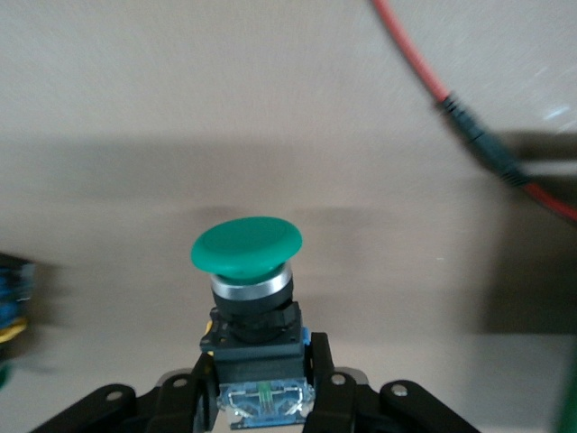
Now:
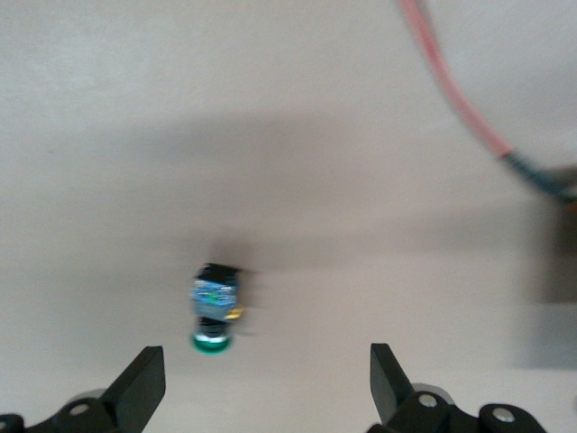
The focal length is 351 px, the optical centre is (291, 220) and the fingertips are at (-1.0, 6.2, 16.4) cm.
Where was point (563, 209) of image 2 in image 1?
[512, 195]
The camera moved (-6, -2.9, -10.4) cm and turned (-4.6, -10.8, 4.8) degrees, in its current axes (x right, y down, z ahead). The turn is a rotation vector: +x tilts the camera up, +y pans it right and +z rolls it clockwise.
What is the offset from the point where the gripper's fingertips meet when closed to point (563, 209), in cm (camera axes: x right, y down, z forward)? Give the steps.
In image 1: (512, 195)
Lens distortion: small
Corrected for the turn = (512, 195) rotated by (4.6, 10.8, -4.8) degrees = (617, 135)
Disparity in y = 135 - 209 = -74 px
Pixels from centre = 135 - 220 = -85 px
Depth = (focal length * move down - pixels from centre * move ahead) / disparity = (351 * (-2.9) - (-85) * (-10.4)) / (-74) = (-1017.9 - 884) / (-74) = -1901.9 / (-74) = 25.7 cm
Right of the camera ≈ 20.2 cm
Down from the camera ≈ -0.8 cm
From the fingertips = (right, down, depth) - fingertips = (20.2, -0.8, 25.7) - (-1.0, 6.2, 16.4) = (21.2, -7.0, 9.3) cm
Between the fingers? no
